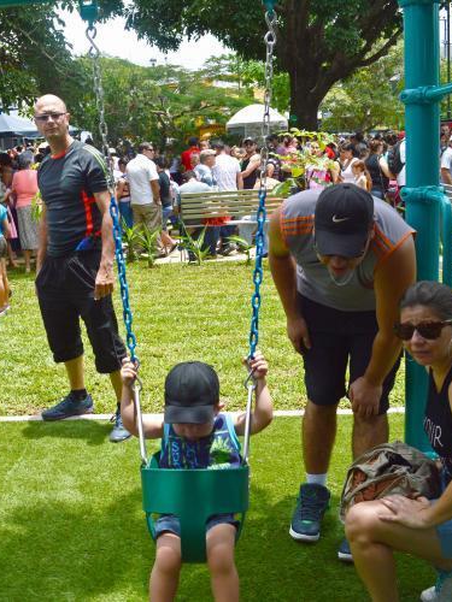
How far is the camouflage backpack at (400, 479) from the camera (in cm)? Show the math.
Edge pixels: (340, 495), (442, 471)
True span ≈ 35.6 cm
Apparent span = √((442 - 340)² + (495 - 471)²) = 105 px
Focal length ≈ 890 px
Depth = focal length · true span / apparent span = 890 · 35.6 / 105 = 301.8 cm
